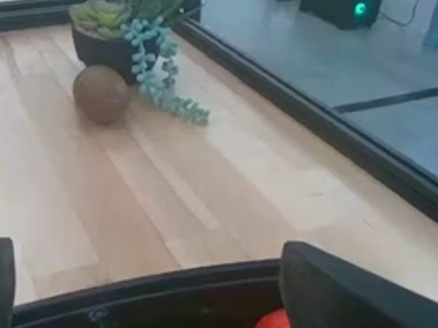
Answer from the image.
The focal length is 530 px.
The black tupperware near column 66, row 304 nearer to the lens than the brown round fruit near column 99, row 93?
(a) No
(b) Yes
b
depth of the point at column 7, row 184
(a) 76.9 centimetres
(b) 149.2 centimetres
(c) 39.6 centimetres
c
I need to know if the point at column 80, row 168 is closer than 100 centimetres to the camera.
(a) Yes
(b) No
a
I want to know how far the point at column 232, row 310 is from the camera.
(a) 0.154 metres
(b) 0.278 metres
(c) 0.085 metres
b
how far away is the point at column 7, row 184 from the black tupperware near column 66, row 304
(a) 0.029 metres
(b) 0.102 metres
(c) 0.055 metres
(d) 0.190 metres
d
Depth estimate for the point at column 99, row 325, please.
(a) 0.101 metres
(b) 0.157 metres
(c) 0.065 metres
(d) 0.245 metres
d
